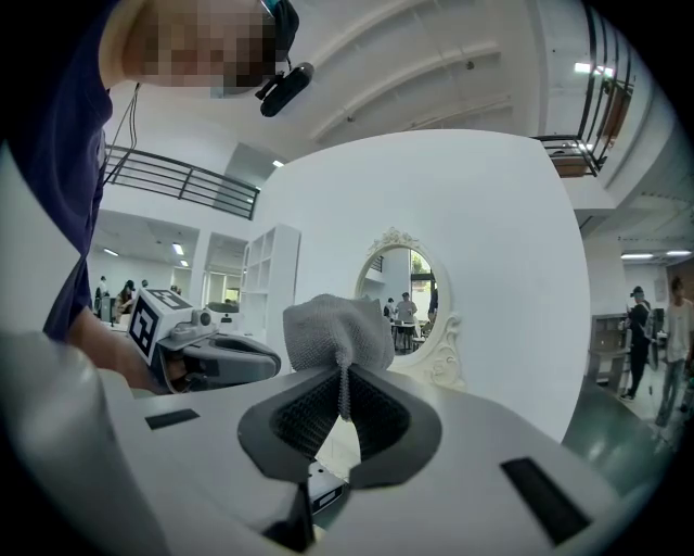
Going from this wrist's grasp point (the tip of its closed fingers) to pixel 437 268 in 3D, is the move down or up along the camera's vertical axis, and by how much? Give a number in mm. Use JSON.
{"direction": "up", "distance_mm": 105}

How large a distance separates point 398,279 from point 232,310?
2.455m

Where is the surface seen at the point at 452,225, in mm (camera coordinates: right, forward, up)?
(517, 701, 268)

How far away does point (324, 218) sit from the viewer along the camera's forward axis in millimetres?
1353

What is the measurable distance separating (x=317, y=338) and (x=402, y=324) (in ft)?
2.618

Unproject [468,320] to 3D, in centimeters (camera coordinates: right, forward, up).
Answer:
(52.6, 60.1, -17.9)

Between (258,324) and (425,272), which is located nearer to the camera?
(425,272)

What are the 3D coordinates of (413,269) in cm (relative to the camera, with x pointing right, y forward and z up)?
(34.8, 82.4, 5.1)

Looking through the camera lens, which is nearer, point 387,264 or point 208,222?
point 387,264

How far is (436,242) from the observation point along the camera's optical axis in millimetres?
746

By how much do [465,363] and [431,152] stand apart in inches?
46.45

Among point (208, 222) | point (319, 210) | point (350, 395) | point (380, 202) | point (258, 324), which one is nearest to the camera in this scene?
point (350, 395)

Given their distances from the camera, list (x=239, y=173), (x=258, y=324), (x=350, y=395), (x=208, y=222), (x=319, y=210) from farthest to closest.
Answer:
1. (x=239, y=173)
2. (x=208, y=222)
3. (x=258, y=324)
4. (x=319, y=210)
5. (x=350, y=395)

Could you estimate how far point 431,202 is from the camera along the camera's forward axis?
784mm

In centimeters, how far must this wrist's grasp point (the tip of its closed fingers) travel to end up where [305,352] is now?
2.7

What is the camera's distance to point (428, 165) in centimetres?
80.5

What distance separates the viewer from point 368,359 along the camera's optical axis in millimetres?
118

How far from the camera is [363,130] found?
324.2 centimetres

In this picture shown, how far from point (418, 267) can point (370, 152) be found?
40.82 inches

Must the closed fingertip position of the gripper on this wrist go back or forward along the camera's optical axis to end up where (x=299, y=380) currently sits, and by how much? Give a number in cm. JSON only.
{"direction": "back", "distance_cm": 1.9}

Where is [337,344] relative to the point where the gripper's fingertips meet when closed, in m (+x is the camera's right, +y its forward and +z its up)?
(0.000, 0.007, 0.005)

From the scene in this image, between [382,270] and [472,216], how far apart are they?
21.99 inches

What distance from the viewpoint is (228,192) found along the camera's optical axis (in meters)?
2.786

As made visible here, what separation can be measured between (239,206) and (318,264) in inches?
115.69

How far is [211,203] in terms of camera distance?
2.531m

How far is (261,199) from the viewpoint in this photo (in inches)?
115.18

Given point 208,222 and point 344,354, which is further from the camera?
point 208,222
